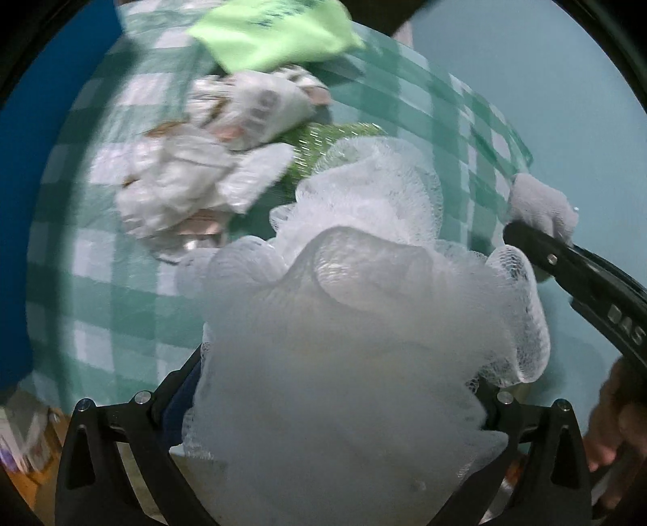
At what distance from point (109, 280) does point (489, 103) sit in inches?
15.20

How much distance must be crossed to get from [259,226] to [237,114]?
60mm

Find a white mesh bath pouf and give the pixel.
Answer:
[364,304]

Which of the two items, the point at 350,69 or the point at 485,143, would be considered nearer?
the point at 350,69

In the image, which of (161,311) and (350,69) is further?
(350,69)

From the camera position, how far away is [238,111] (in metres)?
0.081

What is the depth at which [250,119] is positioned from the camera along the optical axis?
8.4 cm

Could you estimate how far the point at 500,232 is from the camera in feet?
0.630

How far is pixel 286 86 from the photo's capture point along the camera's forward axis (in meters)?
0.086

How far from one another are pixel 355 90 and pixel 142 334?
0.207 m

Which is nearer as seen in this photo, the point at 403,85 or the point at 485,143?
the point at 403,85

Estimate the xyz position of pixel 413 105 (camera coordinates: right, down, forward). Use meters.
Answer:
(0.073, -0.132, 0.155)

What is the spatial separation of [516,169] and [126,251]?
0.363m

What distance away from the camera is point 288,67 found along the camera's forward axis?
9.8 centimetres

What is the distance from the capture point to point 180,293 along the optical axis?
0.113m

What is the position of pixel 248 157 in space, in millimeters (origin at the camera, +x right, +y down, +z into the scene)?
(-31, -49, 95)

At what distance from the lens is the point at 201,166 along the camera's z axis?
0.081 metres

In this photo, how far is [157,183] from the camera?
0.073 metres
